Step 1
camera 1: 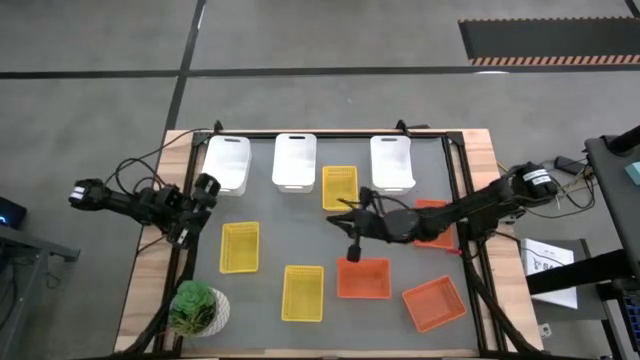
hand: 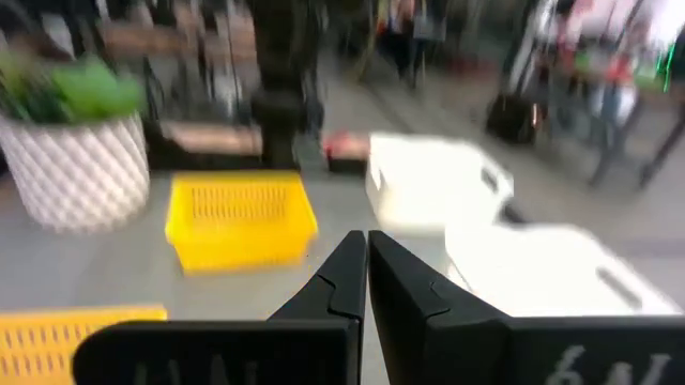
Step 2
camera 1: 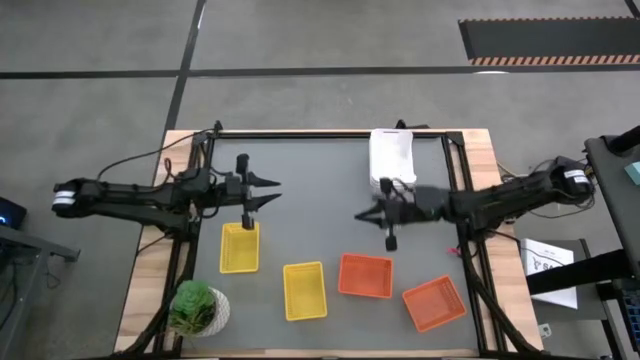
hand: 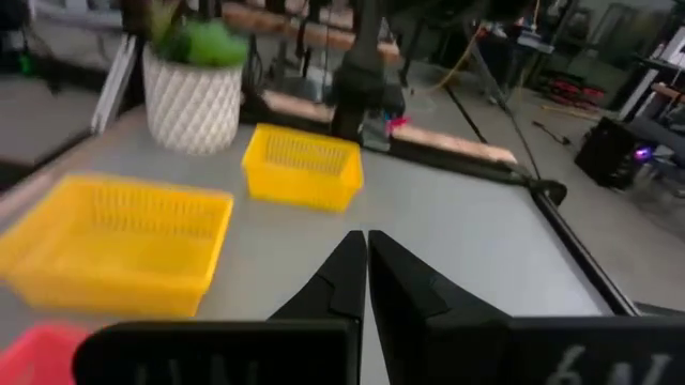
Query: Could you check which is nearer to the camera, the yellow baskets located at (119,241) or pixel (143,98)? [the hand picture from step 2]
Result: yellow baskets located at (119,241)
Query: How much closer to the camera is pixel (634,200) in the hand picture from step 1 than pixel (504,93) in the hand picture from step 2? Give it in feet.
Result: 4.2
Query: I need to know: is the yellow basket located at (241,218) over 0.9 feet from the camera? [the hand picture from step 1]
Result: yep
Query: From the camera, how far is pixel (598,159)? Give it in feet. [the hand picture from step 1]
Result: 9.2
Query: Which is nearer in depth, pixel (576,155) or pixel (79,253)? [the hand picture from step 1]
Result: pixel (79,253)
